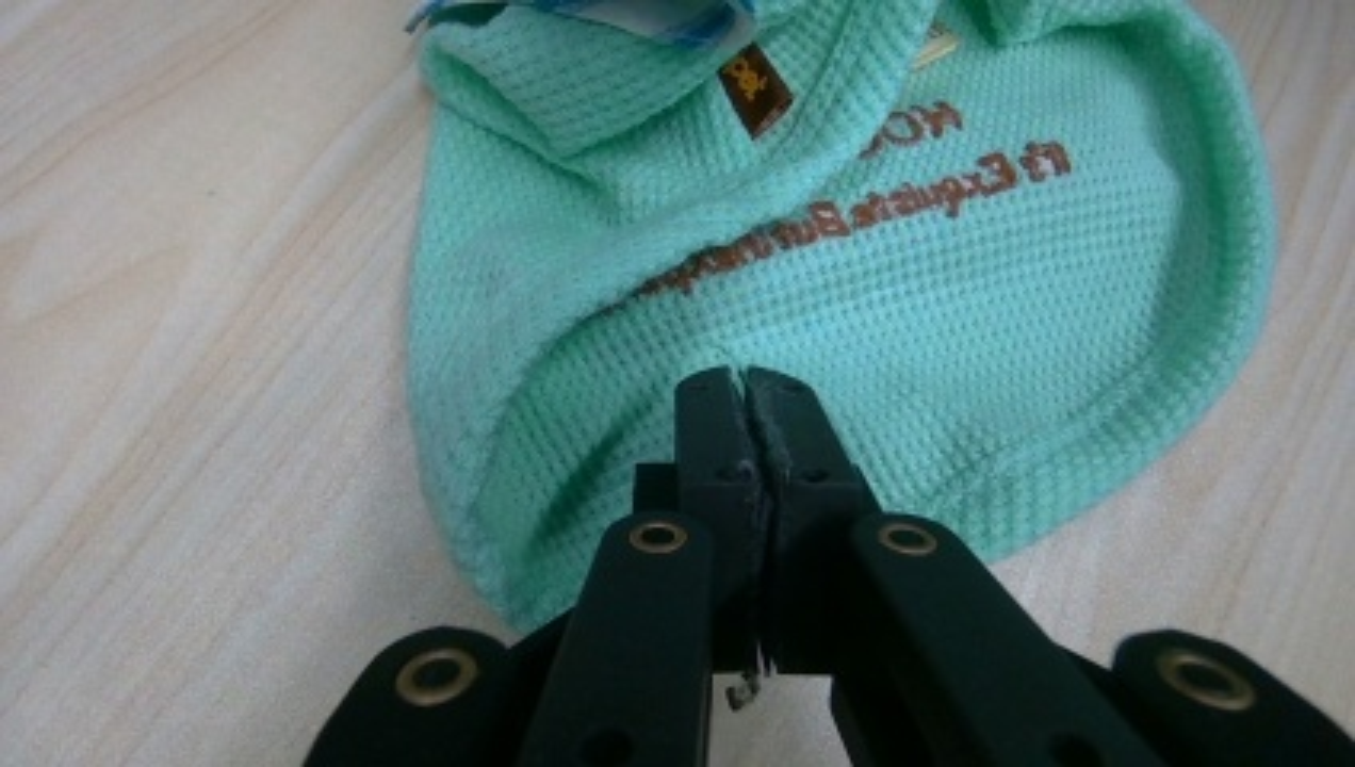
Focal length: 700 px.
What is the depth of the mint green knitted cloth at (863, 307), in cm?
12.4
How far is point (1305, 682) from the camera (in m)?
0.113
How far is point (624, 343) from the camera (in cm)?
9.8
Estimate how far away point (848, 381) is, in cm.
10.6
